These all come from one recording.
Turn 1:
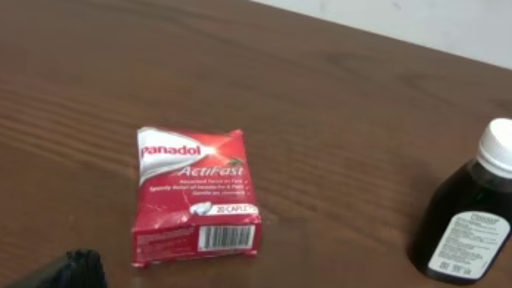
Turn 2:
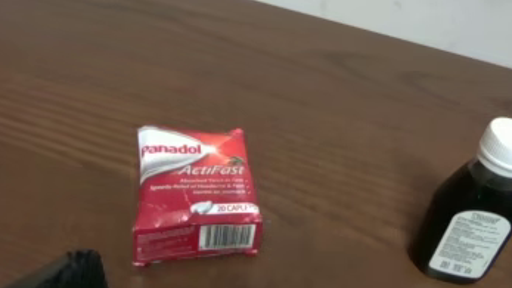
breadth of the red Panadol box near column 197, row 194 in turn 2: 0.07 m.
